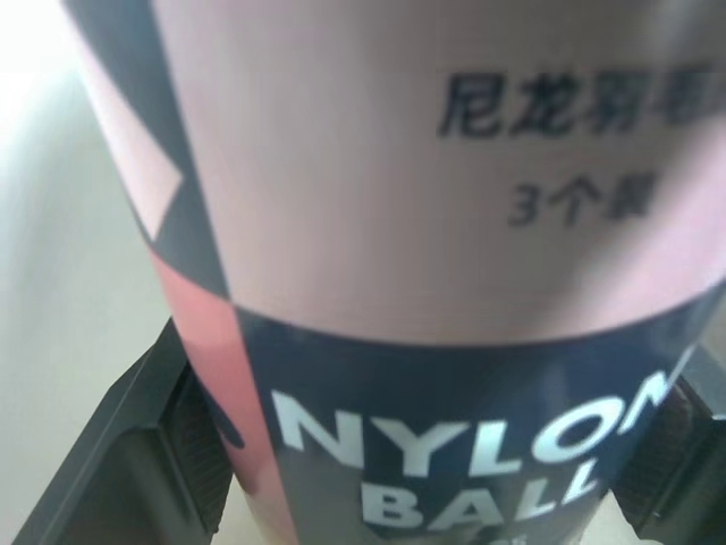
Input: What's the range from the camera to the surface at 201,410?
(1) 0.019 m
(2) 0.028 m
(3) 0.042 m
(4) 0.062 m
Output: 4
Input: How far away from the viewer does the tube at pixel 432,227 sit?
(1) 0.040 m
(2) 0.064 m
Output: 1
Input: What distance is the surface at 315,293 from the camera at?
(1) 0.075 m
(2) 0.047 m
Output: 2
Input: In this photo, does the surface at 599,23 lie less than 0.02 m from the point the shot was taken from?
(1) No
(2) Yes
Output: 1
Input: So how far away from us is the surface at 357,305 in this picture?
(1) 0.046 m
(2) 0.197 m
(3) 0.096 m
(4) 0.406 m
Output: 1
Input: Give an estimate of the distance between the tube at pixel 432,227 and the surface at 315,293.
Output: 0.014 m
